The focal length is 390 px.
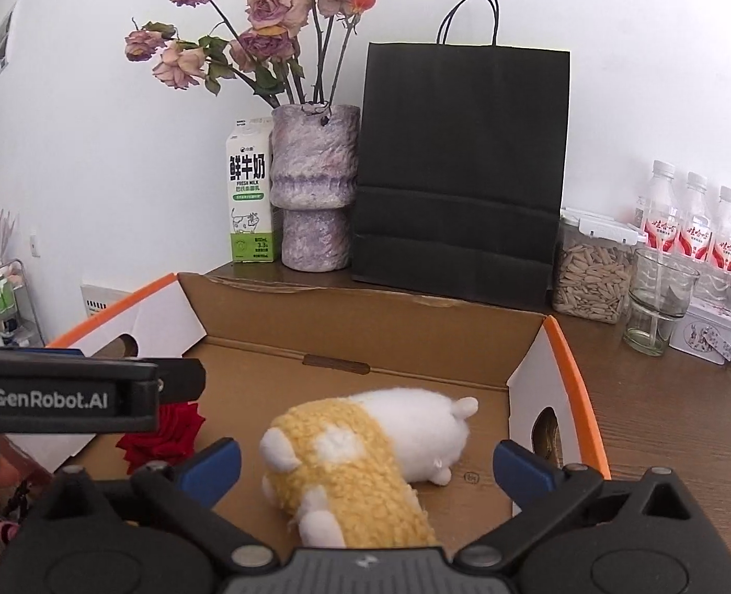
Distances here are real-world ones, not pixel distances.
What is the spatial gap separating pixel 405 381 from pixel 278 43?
407 mm

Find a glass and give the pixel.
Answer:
(654, 301)

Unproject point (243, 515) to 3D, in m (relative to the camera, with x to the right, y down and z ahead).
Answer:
(-0.069, 0.119, 0.183)

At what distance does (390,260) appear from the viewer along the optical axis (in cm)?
51.0

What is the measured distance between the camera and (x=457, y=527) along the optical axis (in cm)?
17.8

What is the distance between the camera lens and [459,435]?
202mm

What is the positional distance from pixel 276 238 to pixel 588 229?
1.488 feet

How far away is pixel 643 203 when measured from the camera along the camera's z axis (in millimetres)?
426

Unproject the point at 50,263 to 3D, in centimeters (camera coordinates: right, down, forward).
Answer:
(-115.0, -17.2, 108.0)

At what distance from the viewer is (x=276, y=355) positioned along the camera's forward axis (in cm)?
34.2

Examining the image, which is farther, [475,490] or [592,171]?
[592,171]

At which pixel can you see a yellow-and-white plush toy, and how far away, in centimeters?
(362, 458), 15.9 centimeters

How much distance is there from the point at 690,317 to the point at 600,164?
0.245 m

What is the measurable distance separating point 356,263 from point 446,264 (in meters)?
0.123

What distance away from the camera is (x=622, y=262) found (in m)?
0.404

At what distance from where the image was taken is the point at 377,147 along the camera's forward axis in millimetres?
472

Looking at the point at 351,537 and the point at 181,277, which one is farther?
the point at 181,277

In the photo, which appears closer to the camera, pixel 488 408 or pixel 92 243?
pixel 488 408

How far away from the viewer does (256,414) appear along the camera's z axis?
26.7 centimetres
